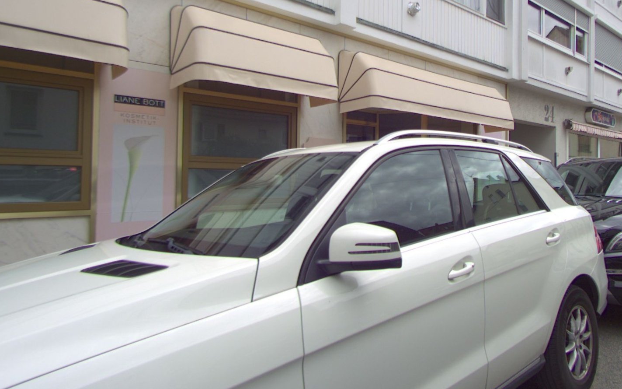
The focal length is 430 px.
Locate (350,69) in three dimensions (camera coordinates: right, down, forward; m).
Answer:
(0.59, -1.75, 6.20)

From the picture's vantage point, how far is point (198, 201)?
9.62 ft

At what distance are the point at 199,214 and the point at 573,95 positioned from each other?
11495 millimetres

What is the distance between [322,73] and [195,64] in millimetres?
1582

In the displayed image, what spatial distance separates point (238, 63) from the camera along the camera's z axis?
182 inches

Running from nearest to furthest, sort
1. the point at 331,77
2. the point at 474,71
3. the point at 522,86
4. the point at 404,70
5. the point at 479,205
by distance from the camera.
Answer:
the point at 479,205
the point at 331,77
the point at 404,70
the point at 474,71
the point at 522,86

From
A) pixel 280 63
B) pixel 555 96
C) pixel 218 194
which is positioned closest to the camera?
pixel 218 194

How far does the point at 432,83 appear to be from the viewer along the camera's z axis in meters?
6.61

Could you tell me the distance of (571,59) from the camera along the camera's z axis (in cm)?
1059

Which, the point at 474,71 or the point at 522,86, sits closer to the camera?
the point at 474,71

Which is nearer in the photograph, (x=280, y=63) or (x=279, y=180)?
(x=279, y=180)

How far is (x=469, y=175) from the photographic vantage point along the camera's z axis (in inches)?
92.7

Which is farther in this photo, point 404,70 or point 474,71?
point 474,71

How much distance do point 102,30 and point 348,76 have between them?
3331mm

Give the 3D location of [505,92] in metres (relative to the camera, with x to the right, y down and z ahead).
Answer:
(4.33, -2.17, 9.20)

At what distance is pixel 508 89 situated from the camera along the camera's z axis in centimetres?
920

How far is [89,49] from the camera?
151 inches

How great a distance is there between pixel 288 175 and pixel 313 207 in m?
1.18

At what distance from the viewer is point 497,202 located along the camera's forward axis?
2918mm

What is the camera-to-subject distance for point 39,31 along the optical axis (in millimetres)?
3608

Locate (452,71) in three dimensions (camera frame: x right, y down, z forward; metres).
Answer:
(2.75, -2.28, 8.06)

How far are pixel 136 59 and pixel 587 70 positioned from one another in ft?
38.1

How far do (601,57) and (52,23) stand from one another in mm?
13409
